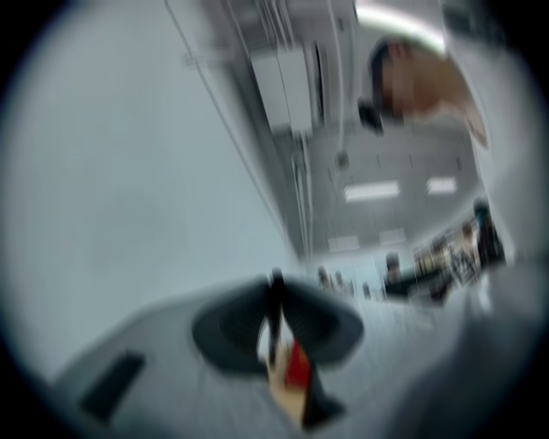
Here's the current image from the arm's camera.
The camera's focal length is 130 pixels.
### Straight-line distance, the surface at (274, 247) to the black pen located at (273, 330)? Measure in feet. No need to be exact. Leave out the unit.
5

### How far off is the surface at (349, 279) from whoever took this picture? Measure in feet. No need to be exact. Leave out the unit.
15

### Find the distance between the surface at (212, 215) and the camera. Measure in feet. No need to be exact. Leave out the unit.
2

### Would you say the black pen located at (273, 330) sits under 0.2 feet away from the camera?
nope

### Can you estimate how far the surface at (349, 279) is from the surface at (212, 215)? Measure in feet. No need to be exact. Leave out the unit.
19

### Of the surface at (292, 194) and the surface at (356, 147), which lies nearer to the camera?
surface at (356, 147)

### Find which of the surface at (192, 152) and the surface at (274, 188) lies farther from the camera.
surface at (274, 188)

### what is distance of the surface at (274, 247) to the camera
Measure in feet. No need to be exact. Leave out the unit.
6

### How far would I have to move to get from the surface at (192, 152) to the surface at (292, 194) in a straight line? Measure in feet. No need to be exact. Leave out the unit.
10

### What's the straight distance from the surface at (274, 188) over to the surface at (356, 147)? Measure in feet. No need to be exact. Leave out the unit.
7

